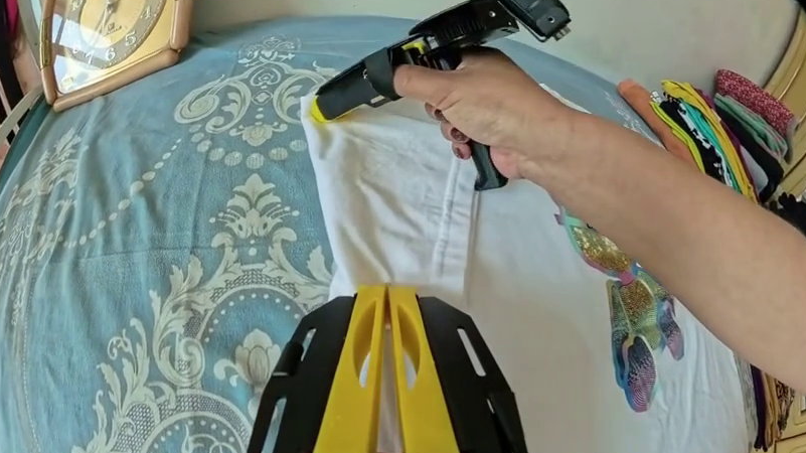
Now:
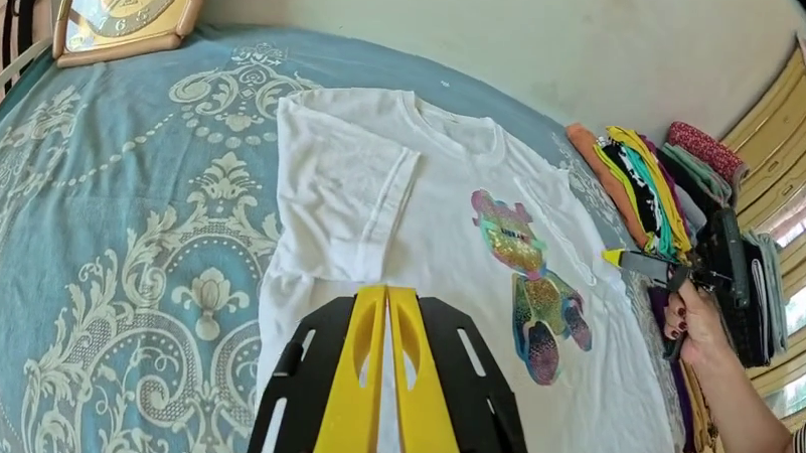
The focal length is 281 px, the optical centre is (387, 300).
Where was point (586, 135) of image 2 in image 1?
[639, 92]
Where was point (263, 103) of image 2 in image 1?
[282, 106]
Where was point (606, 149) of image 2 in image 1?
[663, 106]
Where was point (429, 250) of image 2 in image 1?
[513, 267]
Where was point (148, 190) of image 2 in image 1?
[165, 239]
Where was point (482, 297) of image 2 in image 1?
[578, 317]
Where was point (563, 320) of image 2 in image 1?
[659, 329]
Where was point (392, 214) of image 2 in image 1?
[465, 227]
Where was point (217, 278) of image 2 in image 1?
[264, 343]
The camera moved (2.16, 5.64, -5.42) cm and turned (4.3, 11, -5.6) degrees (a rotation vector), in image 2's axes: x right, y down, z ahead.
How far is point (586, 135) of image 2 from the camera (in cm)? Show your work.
In image 1: (639, 92)
Lens distortion: too large to triangulate
Depth by eye ≈ 71.5 cm
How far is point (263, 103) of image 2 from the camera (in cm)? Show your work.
In image 1: (282, 106)
Lens distortion: too large to triangulate
Depth by eye ≈ 34.4 cm
